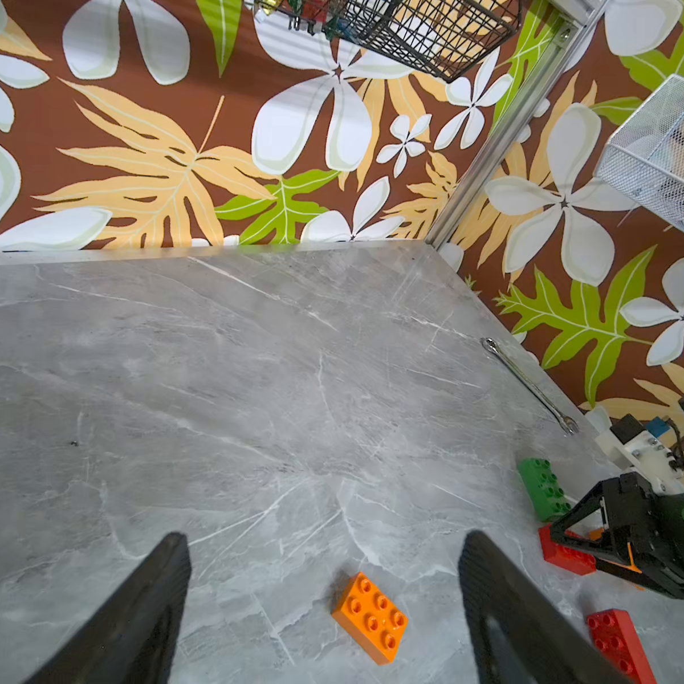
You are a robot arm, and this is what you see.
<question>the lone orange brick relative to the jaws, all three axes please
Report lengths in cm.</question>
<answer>That's 3.6cm to the right, 21.2cm down and 10.3cm forward.</answer>
